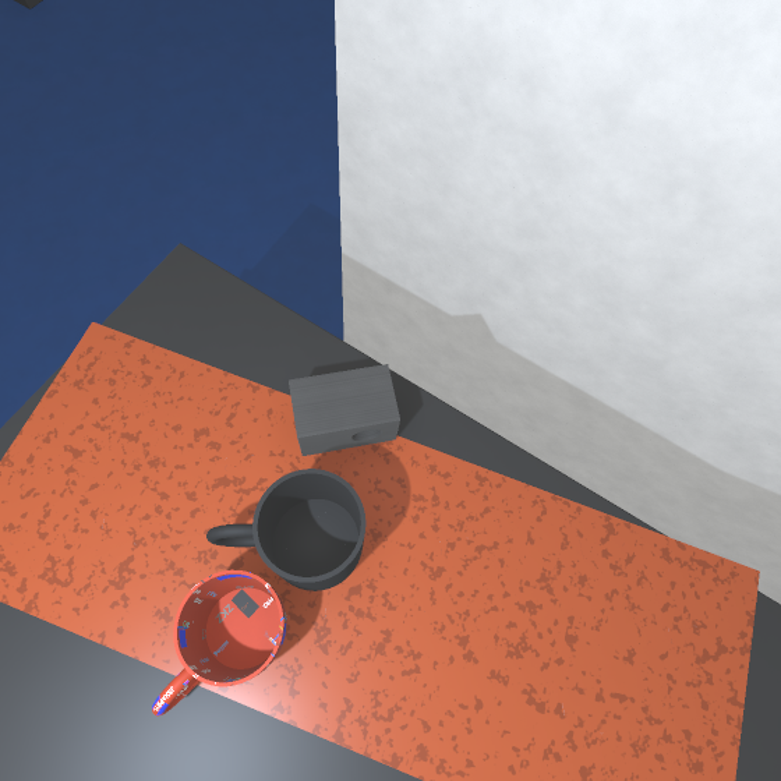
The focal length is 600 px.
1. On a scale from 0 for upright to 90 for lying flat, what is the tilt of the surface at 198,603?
4 deg
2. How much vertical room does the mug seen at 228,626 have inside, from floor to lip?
7 cm
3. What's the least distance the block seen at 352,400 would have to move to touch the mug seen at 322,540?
4 cm
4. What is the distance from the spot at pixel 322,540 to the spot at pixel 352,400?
13 cm
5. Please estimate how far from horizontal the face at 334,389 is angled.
0 deg
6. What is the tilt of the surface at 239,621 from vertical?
90 deg
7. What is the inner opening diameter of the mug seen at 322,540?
8 cm
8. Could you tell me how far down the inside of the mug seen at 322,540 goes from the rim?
9 cm
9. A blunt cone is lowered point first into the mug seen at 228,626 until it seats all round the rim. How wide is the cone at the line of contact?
7 cm
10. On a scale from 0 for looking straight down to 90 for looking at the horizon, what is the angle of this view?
23 deg
